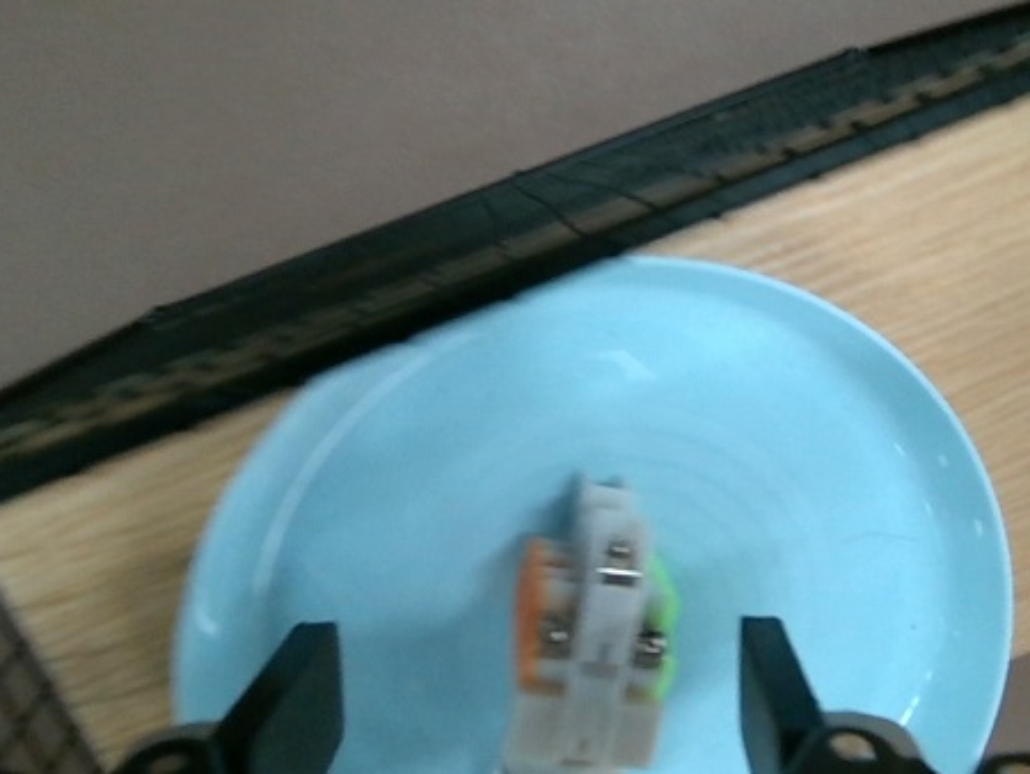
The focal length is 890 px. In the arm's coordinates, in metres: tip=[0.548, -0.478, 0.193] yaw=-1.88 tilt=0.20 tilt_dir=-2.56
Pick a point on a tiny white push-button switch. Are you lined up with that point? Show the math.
Tiny white push-button switch: pixel (589, 669)
Spot straight below the gripper: (536, 625)
Gap right in the image ≈ 0.010 m
Gap up in the image ≈ -0.008 m
Image right, in the arm's axes = (cos(yaw), sin(yaw)) = (cos(-1.88), sin(-1.88)) = (-0.304, -0.953)
Image up, in the arm's axes = (-sin(yaw), cos(yaw)) = (0.953, -0.304)
Move = gap right × image right + gap up × image up = 0.010 × (-0.304, -0.953) + (-0.008) × (0.953, -0.304) = (-0.011, -0.007) m
Target = tip + move = (0.548, -0.478) + (-0.011, -0.007) = (0.537, -0.485) m
Distance to move = √((-0.011)² + (-0.007)²) = 0.013 m
Lined up (within 0.02 m)? 0.013 < 0.02, so yes
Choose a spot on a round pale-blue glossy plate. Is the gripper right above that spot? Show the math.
Round pale-blue glossy plate: pixel (841, 449)
Spot straight below the gripper: (536, 625)
Gap right in the image ≈ 0.072 m
Gap up in the image ≈ 0.023 m
Image right, in the arm's axes = (cos(yaw), sin(yaw)) = (cos(-1.88), sin(-1.88)) = (-0.304, -0.953)
Image up, in the arm's axes = (-sin(yaw), cos(yaw)) = (0.953, -0.304)
Move = gap right × image right + gap up × image up = 0.072 × (-0.304, -0.953) + 0.023 × (0.953, -0.304) = (0.000, -0.076) m
Target = tip + move = (0.548, -0.478) + (0.000, -0.076) = (0.548, -0.554) m
Distance to move = √(0.000² + (-0.076)²) = 0.076 m
Lined up (within 0.02 m)? 0.076 ≥ 0.02, so no
